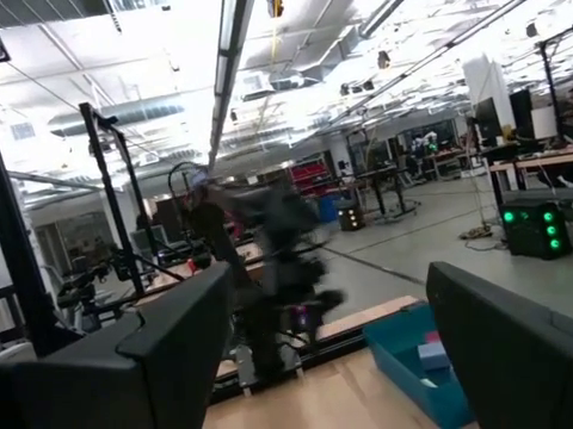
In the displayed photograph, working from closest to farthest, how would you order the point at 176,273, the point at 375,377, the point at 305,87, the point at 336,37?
1. the point at 375,377
2. the point at 176,273
3. the point at 336,37
4. the point at 305,87

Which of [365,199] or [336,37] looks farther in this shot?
[365,199]

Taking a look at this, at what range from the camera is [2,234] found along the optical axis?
66.8 centimetres

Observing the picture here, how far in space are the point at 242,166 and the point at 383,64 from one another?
249.0 centimetres

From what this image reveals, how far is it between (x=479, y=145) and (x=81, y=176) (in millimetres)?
4769

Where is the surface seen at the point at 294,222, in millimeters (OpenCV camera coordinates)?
(12, 11, 562)

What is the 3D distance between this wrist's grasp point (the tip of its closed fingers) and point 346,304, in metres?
3.407

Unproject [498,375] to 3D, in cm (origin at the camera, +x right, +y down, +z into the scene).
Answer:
(4.2, 3.2, 7.5)

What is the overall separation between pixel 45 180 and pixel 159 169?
136.2 centimetres

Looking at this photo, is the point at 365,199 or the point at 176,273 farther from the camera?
the point at 365,199

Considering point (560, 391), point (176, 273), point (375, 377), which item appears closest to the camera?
point (560, 391)

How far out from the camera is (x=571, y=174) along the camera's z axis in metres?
3.060

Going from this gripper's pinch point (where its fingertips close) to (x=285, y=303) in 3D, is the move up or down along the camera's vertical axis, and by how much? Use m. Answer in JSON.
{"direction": "down", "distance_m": 0.112}

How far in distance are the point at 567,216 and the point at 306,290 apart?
10.980ft

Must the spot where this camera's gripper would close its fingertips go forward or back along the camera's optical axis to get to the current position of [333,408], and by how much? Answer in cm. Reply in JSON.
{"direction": "forward", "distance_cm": 51.6}

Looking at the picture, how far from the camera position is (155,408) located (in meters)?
0.064

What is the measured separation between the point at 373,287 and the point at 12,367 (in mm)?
3740

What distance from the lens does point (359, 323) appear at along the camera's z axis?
897 millimetres

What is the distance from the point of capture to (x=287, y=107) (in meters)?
5.661

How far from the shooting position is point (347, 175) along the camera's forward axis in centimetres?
581.5

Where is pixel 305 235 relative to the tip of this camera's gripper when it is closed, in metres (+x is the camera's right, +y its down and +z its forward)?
(0.014, 0.013, 0.467)

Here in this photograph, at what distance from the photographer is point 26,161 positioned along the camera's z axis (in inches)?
193.13

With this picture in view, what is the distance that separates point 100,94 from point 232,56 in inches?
101.79

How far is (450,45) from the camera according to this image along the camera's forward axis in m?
5.283

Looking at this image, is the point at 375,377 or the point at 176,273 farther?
the point at 176,273

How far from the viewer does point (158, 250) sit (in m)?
3.062

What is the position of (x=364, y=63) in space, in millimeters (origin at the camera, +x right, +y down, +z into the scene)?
(1140, -2199, 5586)
